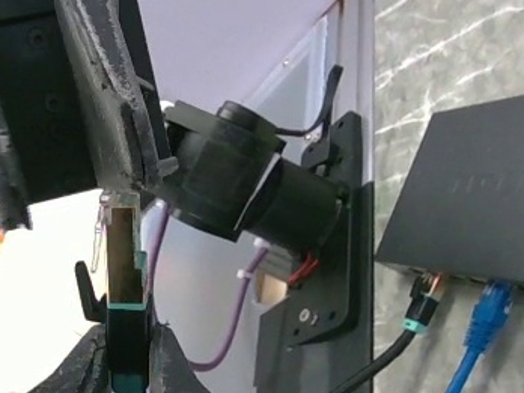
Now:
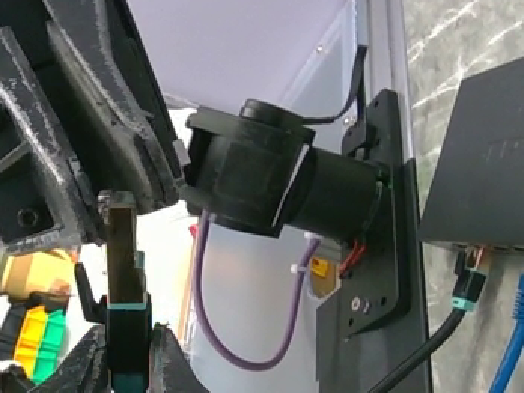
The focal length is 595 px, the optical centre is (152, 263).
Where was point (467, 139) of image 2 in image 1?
[434, 170]
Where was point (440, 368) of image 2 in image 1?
[382, 386]
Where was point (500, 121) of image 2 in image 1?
[469, 157]
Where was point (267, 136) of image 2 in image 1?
[242, 139]
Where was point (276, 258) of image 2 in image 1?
[222, 261]
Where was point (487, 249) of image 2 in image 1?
[443, 277]
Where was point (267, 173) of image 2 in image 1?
[237, 177]
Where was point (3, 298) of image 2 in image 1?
out of view
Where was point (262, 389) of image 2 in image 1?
hidden
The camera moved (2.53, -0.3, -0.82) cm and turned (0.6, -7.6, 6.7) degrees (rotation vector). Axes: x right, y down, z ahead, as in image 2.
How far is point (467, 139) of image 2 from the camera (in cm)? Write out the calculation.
Match in image 1: (434, 170)
Lens distortion: small
Without the rotation = (434, 170) rotated by (-0.6, 7.6, -6.7) degrees = (523, 130)
Disparity in x = 523 − 467 = 56 px
Pixels from centre = 523 − 152 = 371 px
Depth = (focal length × move right − pixels from centre × move ahead) ÷ disparity = (595 × 2.53 − 371 × (-0.82)) ÷ 56 = (1505.35 − (-304.22)) ÷ 56 = 1809.57 ÷ 56 = 32.3 cm
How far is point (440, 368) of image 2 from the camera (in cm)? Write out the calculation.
Match in image 1: (382, 386)
Lens distortion: small
Without the rotation = (382, 386) rotated by (-0.6, 7.6, -6.7) degrees = (493, 366)
Disparity in x = 493 − 440 = 53 px
Pixels from centre = 493 − 152 = 341 px
Depth = (focal length × move right − pixels from centre × move ahead) ÷ disparity = (595 × 2.53 − 341 × (-0.82)) ÷ 53 = (1505.35 − (-279.62)) ÷ 53 = 1784.97 ÷ 53 = 33.7 cm
